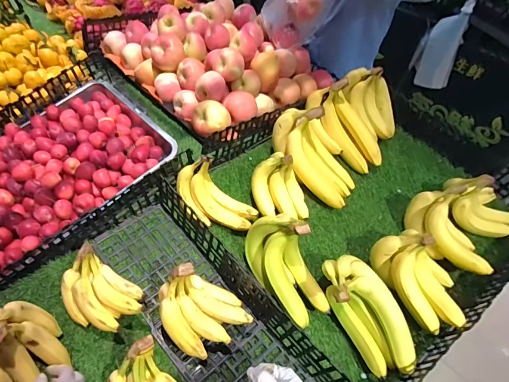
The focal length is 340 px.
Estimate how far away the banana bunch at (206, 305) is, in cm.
62.7
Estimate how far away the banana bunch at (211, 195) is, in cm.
76.3
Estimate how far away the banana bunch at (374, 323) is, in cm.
66.2
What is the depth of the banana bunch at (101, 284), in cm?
64.6
